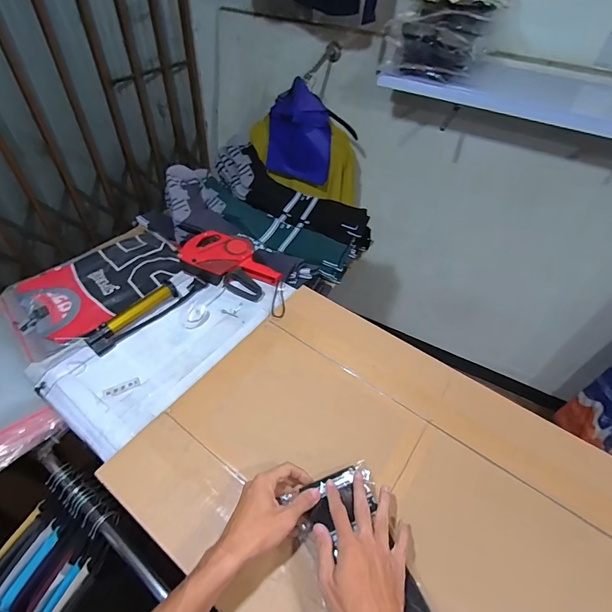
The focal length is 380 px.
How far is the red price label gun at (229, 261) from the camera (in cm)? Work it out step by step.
Edge pixels: (184, 243), (280, 283)
Real size across the view ≈ 23.3 cm
Apparent size = sqrt((280 - 184)^2 + (283 - 243)^2) = 104 px
Depth = focal length * real size / apparent size = 380 * 23.3 / 104 = 85.1 cm
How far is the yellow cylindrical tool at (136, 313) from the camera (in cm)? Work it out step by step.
Edge pixels: (90, 347), (175, 287)
Real size across the view ≈ 20.5 cm
Apparent size = sqrt((175 - 90)^2 + (347 - 287)^2) = 104 px
Depth = focal length * real size / apparent size = 380 * 20.5 / 104 = 74.9 cm
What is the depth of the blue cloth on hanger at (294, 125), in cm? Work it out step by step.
Edge pixels: (300, 77), (293, 179)
Real size across the view ≈ 37.5 cm
Apparent size = sqrt((300 - 293)^2 + (179 - 77)^2) = 102 px
Depth = focal length * real size / apparent size = 380 * 37.5 / 102 = 139.7 cm
